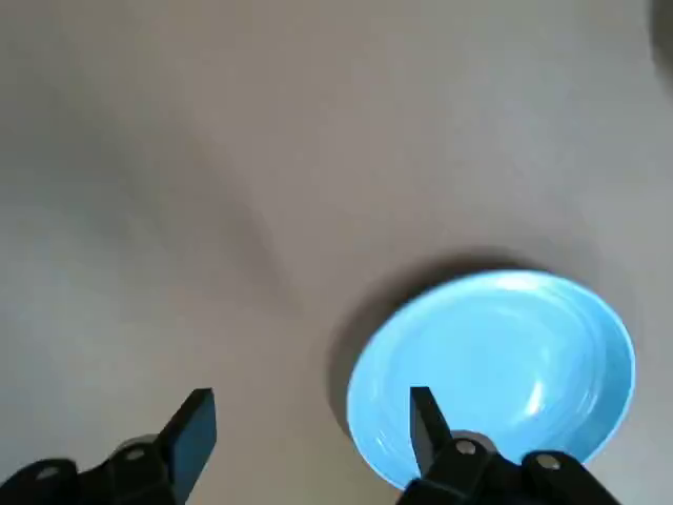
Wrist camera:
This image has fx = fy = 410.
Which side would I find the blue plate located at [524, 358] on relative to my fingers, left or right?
Right.
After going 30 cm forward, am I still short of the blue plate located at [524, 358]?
no
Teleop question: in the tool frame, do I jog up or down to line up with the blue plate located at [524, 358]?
Down.
